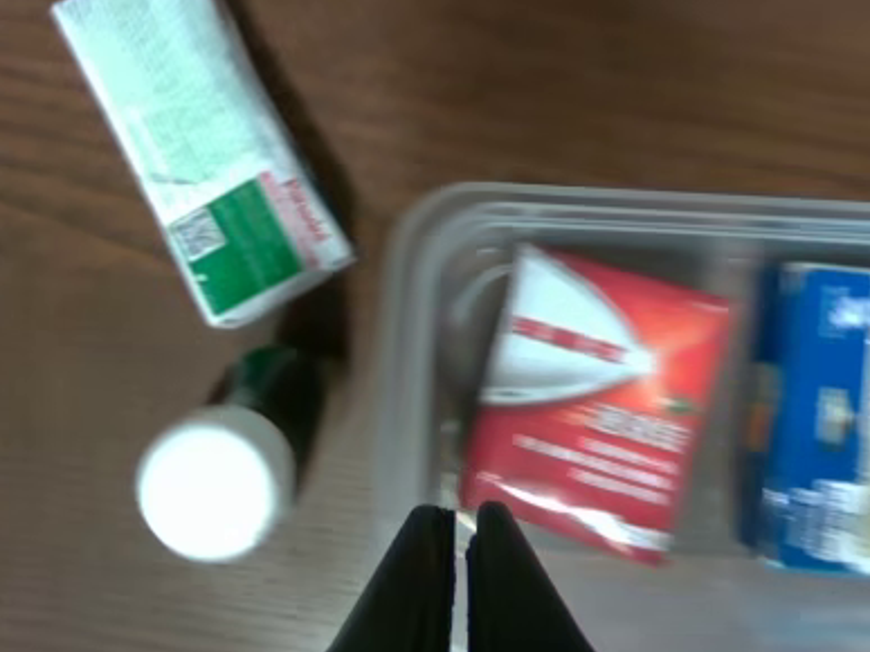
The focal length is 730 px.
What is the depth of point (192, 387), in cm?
26.4
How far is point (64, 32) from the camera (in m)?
0.238
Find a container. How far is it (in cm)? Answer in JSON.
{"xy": [713, 619], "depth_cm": 26.7}
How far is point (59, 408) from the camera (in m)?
0.263
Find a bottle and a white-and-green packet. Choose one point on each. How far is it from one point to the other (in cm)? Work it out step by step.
Bottle: at (223, 464), depth ≈ 15.3 cm
White-and-green packet: at (257, 246), depth ≈ 23.6 cm
Offset across the image ≈ 5.2 cm
Depth offset = 23.6 - 15.3 = 8.3 cm
Total distance = √(offset across the image² + depth offset²) = √(5.2² + 8.3²) = 9.8 cm
